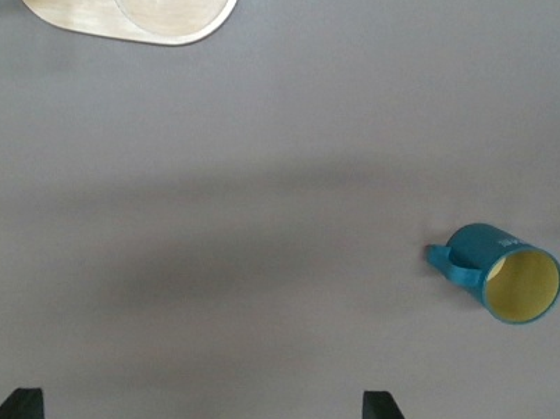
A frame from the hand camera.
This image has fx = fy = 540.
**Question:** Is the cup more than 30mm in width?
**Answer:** Yes.

